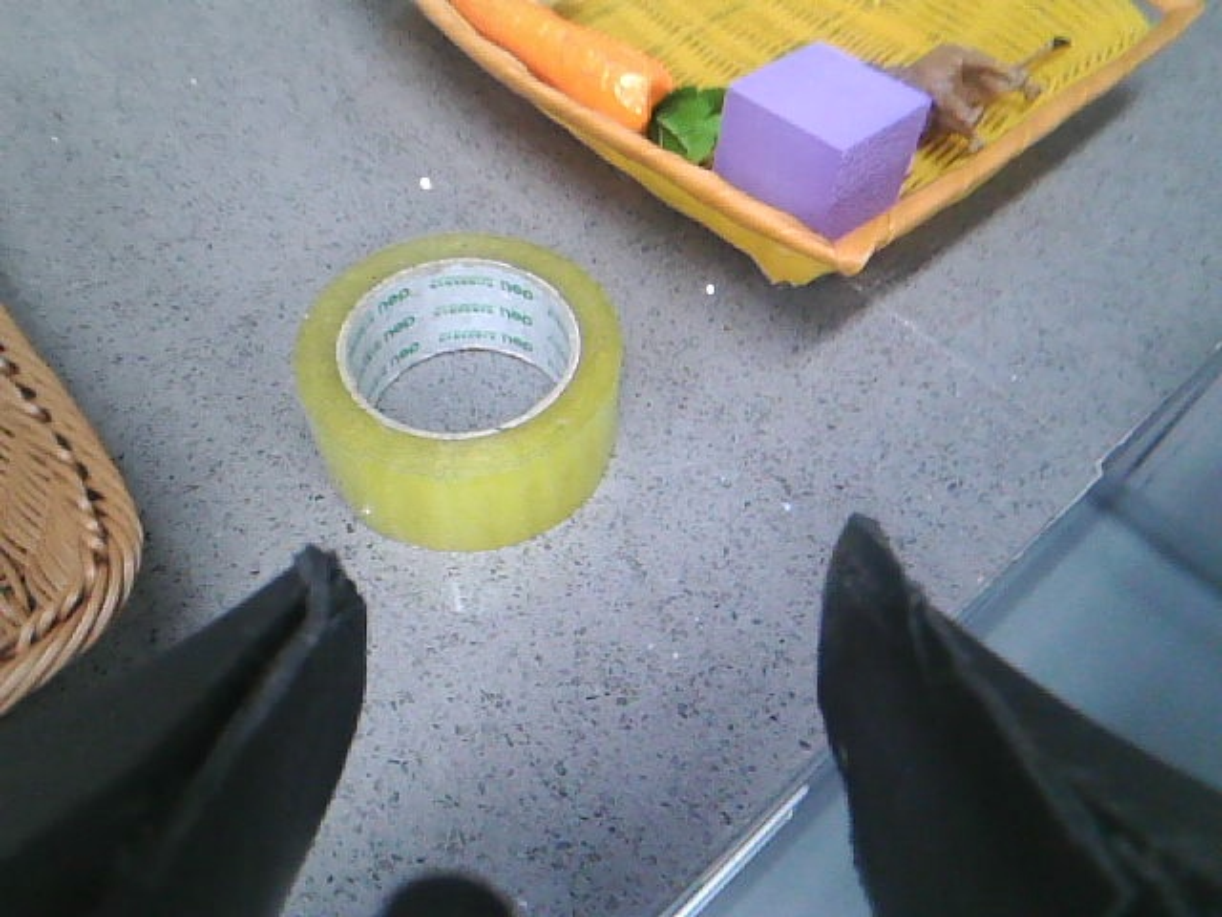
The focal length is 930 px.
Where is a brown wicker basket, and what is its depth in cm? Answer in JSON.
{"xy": [69, 524], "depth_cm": 26.3}
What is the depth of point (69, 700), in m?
0.29
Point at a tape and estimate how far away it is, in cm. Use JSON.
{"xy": [440, 295], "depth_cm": 35.5}
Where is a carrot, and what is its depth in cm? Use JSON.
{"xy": [600, 71], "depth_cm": 42.7}
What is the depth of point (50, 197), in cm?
42.3
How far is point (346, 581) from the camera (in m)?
0.10
